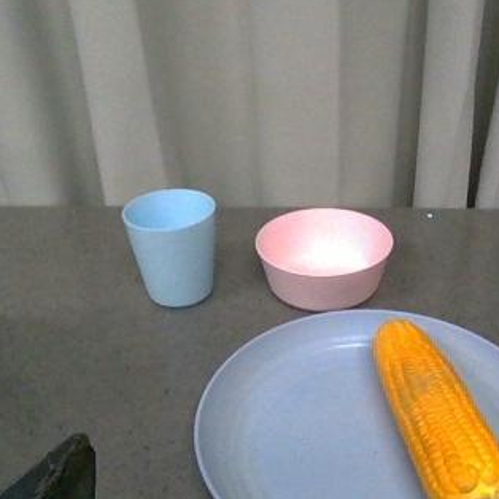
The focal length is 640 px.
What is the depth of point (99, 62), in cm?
63.1
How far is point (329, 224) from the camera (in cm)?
60.1
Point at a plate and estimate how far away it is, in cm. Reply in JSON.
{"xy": [304, 461], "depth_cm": 39.6}
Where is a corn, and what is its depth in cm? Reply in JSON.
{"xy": [458, 458], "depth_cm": 33.9}
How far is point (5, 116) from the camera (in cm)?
67.4
